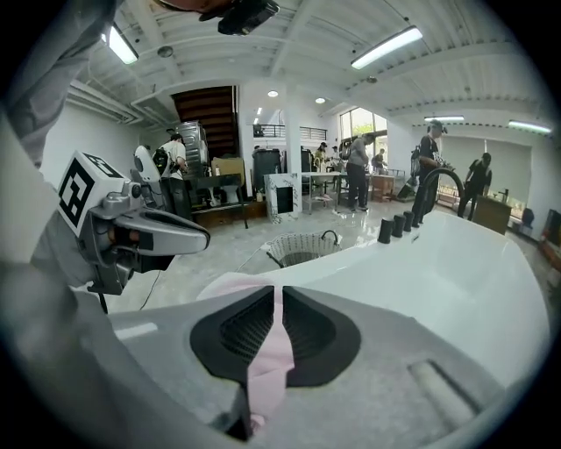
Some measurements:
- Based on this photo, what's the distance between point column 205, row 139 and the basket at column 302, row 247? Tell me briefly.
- Straight line: 9.6 feet.
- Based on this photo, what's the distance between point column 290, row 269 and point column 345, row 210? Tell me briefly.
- Straight line: 9.0 feet.
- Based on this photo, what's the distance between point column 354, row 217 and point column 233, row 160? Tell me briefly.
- Straight line: 7.9 feet.
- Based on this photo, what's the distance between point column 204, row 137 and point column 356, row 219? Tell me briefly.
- Straight line: 11.2 feet.
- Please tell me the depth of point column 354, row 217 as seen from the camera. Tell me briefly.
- Close to 7.3 feet.
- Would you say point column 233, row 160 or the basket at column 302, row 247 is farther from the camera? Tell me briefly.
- Point column 233, row 160, it's more distant.
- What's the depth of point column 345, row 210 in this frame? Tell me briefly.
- It's about 8.7 feet away.
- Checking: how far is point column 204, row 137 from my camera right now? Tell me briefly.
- The camera is 7.6 feet from point column 204, row 137.
